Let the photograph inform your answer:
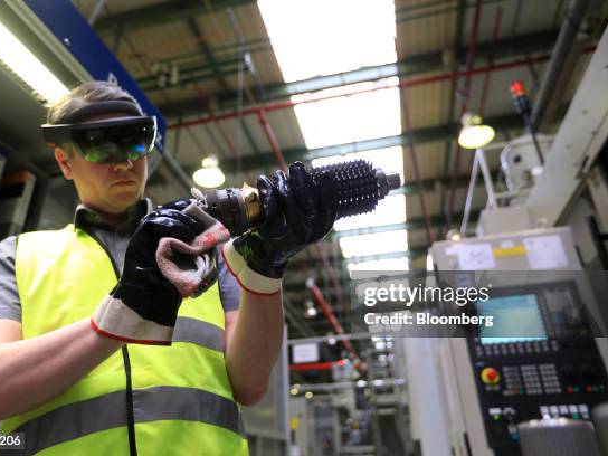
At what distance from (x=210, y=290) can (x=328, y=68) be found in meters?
4.36

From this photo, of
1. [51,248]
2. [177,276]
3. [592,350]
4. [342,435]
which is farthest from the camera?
[342,435]

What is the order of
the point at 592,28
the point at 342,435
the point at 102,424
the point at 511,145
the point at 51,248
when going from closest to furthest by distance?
1. the point at 102,424
2. the point at 51,248
3. the point at 511,145
4. the point at 592,28
5. the point at 342,435

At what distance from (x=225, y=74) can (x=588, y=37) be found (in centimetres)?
340

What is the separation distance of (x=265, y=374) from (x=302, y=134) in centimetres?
528

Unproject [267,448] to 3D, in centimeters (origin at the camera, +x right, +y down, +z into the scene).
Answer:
(-26, 158, 331)

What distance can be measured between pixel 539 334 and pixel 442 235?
872cm

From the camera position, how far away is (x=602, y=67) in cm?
133

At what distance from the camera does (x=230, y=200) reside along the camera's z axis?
691 mm

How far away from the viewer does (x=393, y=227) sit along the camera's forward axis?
856cm

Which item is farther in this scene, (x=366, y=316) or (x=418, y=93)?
(x=418, y=93)

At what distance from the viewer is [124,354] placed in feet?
2.59

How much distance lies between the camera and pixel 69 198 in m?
2.00

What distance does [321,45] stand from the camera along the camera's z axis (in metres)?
4.48

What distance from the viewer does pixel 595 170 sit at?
159 cm

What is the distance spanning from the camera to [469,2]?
4.71 m

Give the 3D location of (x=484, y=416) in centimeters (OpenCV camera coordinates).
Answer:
(63, 66, 165)

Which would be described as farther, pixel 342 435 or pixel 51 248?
pixel 342 435

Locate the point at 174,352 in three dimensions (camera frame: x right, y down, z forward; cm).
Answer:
(-23, 23, 83)

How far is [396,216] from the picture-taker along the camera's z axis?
8149 mm

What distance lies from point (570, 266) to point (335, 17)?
301cm

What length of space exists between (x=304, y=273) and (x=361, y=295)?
10.1 meters

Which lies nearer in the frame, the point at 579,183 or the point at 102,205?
the point at 102,205
